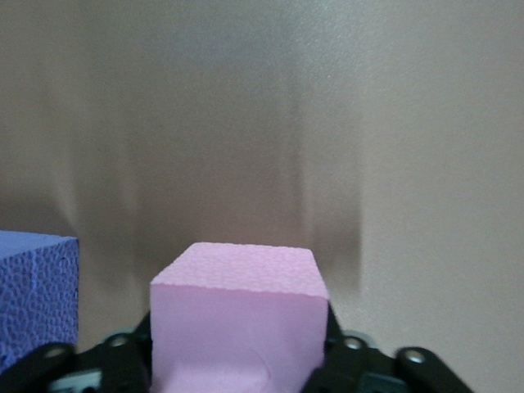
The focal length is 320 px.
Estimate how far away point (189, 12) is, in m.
0.156
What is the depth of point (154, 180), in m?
0.163
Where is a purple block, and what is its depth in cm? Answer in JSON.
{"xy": [38, 264], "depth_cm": 14.2}
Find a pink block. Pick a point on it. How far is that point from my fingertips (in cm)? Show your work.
Where the fingertips would meet: pixel (244, 320), depth ≈ 16.4 cm
Pink block: pixel (239, 311), depth ≈ 10.1 cm
Forward = object depth − fingertip depth = 10.1 − 16.4 = -6.3 cm
Right of the fingertips ≈ 0.2 cm
Down from the fingertips ≈ -2.7 cm
Total distance = √(forward² + right² + down²) = √((-6.3)² + 0.2² + (-2.7)²) = 6.9 cm
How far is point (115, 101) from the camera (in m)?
0.161
